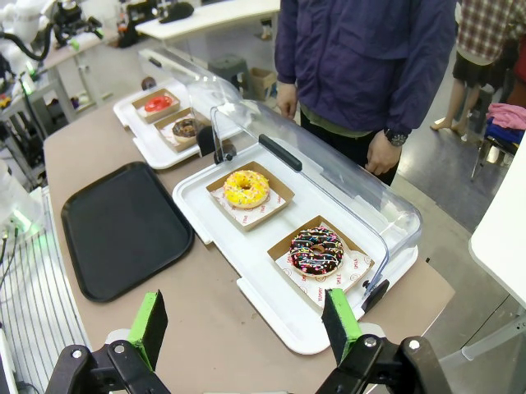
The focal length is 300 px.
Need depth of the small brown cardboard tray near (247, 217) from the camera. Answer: About 588 mm
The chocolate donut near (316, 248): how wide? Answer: About 91 mm
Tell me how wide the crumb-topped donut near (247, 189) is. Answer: About 92 mm
